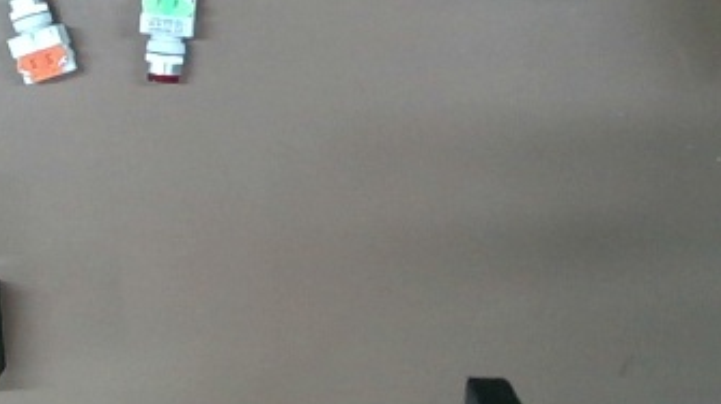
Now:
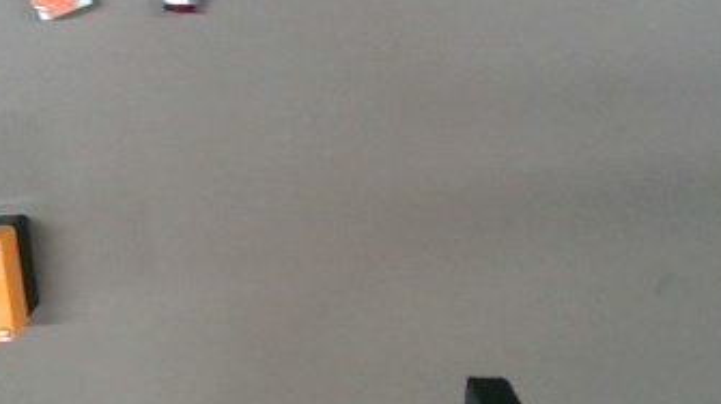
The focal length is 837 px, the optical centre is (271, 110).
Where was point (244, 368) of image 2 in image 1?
out of view
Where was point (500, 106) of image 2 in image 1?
[473, 186]
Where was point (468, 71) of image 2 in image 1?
[443, 151]
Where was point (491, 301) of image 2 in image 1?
[459, 379]
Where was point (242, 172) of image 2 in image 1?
[217, 243]
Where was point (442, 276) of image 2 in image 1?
[411, 352]
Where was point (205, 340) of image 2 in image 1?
out of view
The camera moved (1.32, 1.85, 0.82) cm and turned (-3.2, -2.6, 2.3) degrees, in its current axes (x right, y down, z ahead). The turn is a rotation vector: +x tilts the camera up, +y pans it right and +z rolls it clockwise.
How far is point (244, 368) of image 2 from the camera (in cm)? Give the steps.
In image 1: out of view, so can't triangulate
Estimated depth ~ 65.9 cm
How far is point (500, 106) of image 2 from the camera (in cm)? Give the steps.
In image 1: (473, 186)
Lens distortion: small
Without the rotation = (473, 186) rotated by (3.2, 2.6, -2.3) degrees = (515, 131)
Disparity in y = 131 - 106 = 25 px
Pixels from centre = 131 - 110 = 21 px
Depth = (focal length * move down - pixels from centre * move ahead) / disparity = (837 * 1.85 - 21 * 0.82) / 25 = (1548.45 - 17.22) / 25 = 1531.23 / 25 = 61.2 cm
